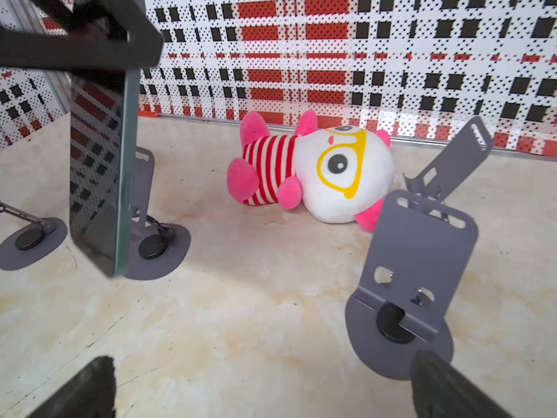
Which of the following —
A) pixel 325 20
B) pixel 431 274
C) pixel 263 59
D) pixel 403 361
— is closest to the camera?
pixel 431 274

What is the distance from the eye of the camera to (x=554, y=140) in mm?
450

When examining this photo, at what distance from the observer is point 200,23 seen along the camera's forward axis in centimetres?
54.1

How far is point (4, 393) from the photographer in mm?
249

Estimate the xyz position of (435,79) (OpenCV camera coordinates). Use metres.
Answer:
(0.235, -0.183, 0.473)

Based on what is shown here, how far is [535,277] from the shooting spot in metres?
0.293

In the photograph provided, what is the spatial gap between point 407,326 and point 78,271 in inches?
13.44

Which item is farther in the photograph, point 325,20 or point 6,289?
point 325,20

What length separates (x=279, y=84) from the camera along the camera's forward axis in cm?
56.4

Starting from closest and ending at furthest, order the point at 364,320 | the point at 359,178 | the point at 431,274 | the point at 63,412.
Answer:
1. the point at 63,412
2. the point at 431,274
3. the point at 364,320
4. the point at 359,178

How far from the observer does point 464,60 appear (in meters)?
0.444

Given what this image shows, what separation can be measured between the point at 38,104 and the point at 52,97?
3.9 centimetres

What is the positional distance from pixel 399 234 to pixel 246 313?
15.3 centimetres

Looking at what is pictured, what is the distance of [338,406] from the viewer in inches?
8.95

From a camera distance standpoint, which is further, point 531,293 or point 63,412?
point 531,293

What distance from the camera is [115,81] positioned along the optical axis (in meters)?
0.146

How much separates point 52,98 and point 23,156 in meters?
0.240

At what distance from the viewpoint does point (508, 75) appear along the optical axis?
17.18 inches

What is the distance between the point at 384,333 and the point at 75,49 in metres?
0.270

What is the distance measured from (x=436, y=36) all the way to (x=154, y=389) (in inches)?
20.59

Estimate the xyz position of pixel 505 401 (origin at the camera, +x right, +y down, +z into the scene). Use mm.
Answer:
(158, 126, 224)

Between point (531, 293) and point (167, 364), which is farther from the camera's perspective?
point (531, 293)

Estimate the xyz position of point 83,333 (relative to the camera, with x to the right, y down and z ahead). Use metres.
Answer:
(-0.186, 0.111, 0.283)
